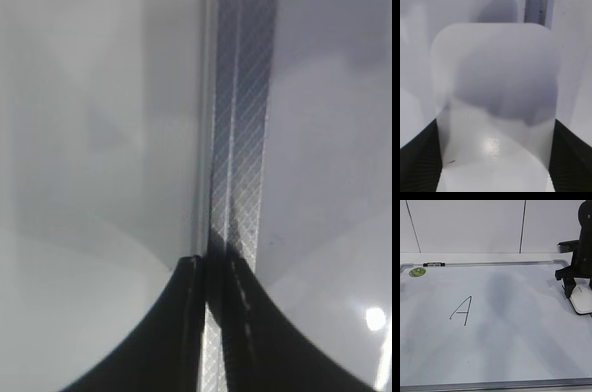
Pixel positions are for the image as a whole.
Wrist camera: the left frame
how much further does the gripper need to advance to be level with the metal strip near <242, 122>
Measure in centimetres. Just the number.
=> 2.2
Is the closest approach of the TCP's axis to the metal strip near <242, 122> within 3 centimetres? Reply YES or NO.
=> NO
